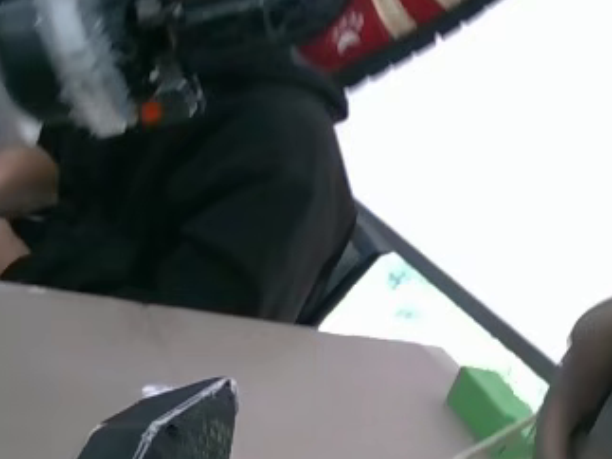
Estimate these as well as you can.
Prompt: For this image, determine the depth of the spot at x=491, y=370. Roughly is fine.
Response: That's 770mm.

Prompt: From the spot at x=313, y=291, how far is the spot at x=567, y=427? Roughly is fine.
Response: 606mm

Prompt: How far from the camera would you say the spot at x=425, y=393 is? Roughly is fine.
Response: The spot at x=425, y=393 sits about 797mm away.

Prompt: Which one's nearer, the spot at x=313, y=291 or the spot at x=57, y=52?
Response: The spot at x=57, y=52 is the nearer one.

